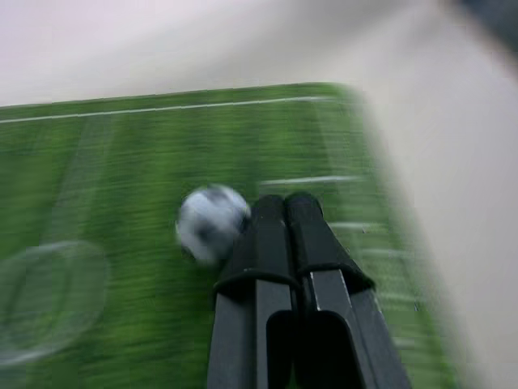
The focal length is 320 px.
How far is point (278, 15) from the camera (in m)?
0.218
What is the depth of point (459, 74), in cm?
16.3
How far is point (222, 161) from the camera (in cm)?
13.7
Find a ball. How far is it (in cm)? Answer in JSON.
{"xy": [212, 222], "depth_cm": 9.6}
